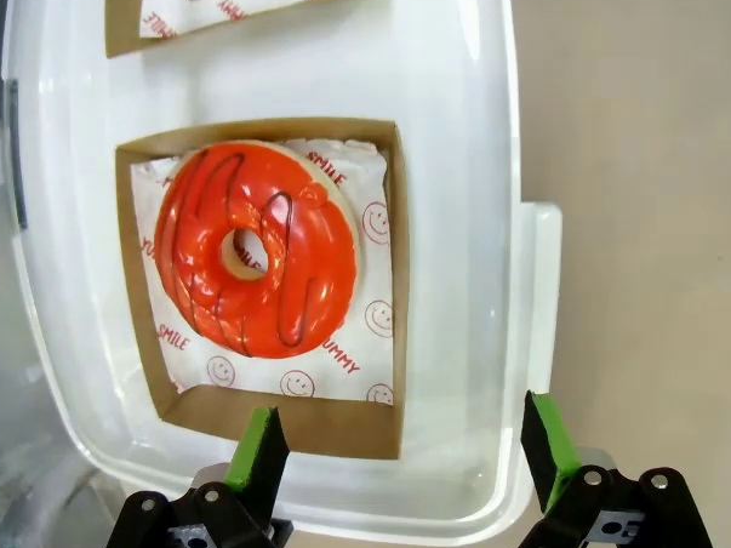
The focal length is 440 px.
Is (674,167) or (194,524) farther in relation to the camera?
(674,167)

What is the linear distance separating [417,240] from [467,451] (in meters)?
0.109

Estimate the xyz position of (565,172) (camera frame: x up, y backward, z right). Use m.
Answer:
(0.043, -0.170, 0.085)

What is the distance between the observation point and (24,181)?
0.703ft

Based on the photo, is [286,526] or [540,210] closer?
[540,210]

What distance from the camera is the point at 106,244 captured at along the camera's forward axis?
228mm

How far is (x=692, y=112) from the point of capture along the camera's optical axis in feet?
0.488

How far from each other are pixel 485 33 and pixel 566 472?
0.158 m

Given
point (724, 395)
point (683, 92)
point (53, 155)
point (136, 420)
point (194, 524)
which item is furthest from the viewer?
point (136, 420)

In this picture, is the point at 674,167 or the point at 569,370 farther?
the point at 569,370

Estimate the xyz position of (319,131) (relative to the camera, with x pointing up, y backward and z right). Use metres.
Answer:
(0.054, -0.160, -0.017)

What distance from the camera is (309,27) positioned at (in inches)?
6.73

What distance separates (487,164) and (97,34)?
0.227 meters

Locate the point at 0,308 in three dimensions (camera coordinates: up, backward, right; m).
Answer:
(-0.021, -0.206, -0.228)

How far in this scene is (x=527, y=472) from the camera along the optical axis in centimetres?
18.0

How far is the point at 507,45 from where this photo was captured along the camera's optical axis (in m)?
0.142

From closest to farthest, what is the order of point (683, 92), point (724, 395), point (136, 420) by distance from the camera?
point (683, 92), point (724, 395), point (136, 420)

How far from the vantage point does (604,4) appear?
0.146 m

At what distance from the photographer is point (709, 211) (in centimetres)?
15.8

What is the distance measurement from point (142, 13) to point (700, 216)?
0.288 meters

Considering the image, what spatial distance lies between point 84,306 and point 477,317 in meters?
0.239

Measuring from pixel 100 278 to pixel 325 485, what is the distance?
0.600 ft

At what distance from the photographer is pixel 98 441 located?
0.864 feet
